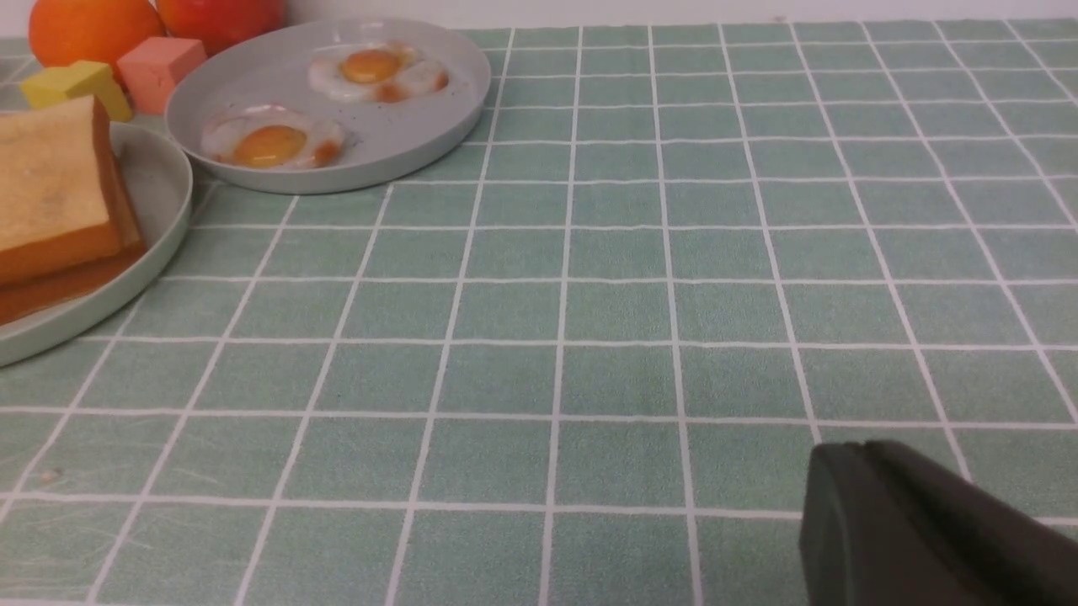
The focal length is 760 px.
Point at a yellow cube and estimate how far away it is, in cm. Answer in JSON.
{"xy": [57, 85], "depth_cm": 44.4}
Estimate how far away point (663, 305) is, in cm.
33.9
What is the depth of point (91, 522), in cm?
27.3
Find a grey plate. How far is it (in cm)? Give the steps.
Position in the image: (406, 133)
Endpoints: (166, 124), (488, 89)
Size in pixels = sqrt((488 - 166)^2 + (124 - 89)^2) = 324 px
Actual size: about 18.7 cm
Depth = focal length * actual size / size in pixels = 760 * 18.7 / 324 = 43.9 cm
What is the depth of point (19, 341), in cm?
32.2
